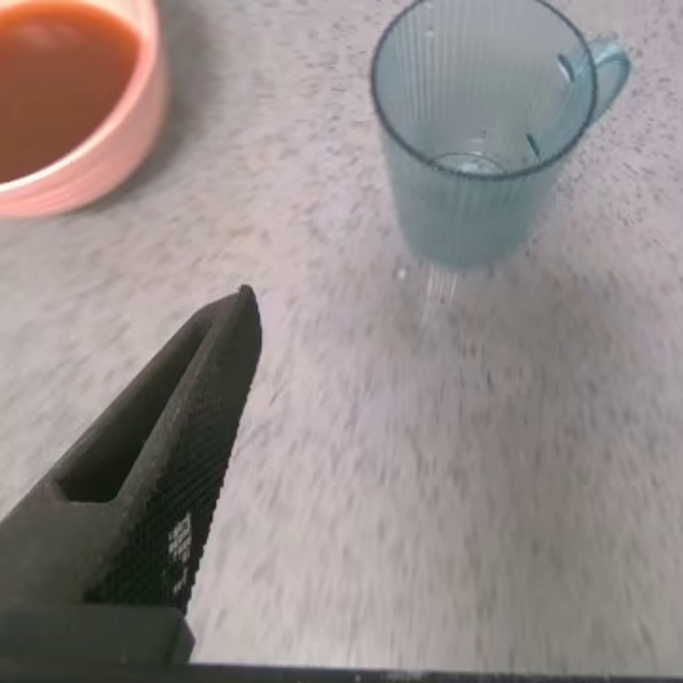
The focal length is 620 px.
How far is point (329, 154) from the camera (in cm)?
33.1
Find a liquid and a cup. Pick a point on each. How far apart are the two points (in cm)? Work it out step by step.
Liquid: pixel (27, 82), depth ≈ 30.4 cm
Cup: pixel (479, 152), depth ≈ 32.2 cm
Gap across the image ≈ 22.8 cm
Depth gap = 32.2 - 30.4 = 1.8 cm
Distance = √(gap across the image² + depth gap²) = √(22.8² + 1.8²) = 22.9 cm
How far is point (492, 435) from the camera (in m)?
0.296
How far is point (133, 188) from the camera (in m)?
0.323
